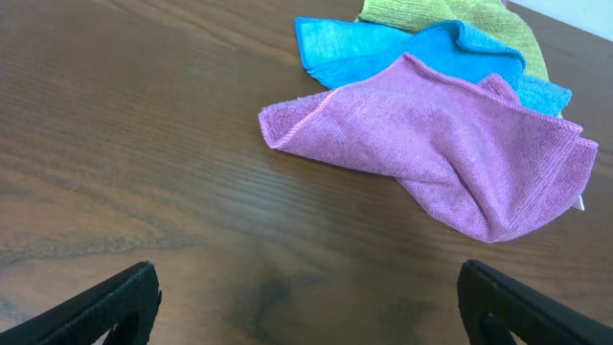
the surface at [293, 18] or the surface at [573, 48] nearer to camera
Answer:
the surface at [293, 18]
the surface at [115, 308] or the surface at [191, 331] nearer to camera
Answer:
the surface at [115, 308]
the surface at [600, 119] or the surface at [501, 233] nearer to camera
Answer:
the surface at [501, 233]
In this picture, how far from the camera is the surface at [224, 198]?
Answer:
8.1 inches
The surface at [191, 331] and the surface at [224, 198]: distance?
Answer:
3.1 inches
